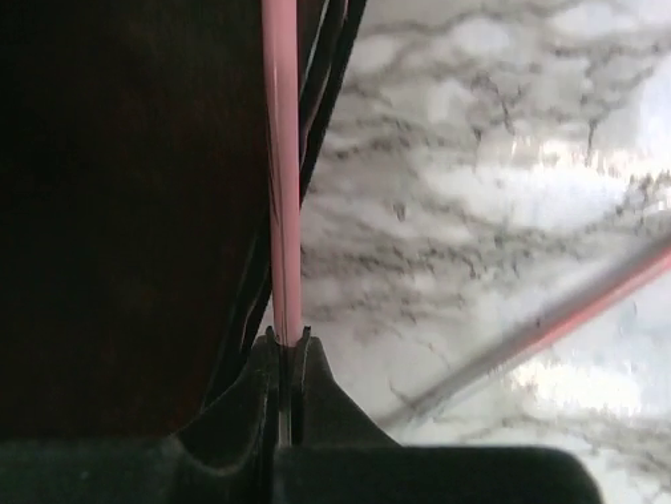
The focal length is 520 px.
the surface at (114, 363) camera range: 256 mm.
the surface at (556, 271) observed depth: 210 mm.
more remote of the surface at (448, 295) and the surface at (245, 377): The surface at (448, 295).
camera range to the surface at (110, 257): 246 mm.
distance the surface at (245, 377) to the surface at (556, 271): 148 mm.
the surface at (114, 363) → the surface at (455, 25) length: 218 mm.
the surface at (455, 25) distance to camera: 206 mm.
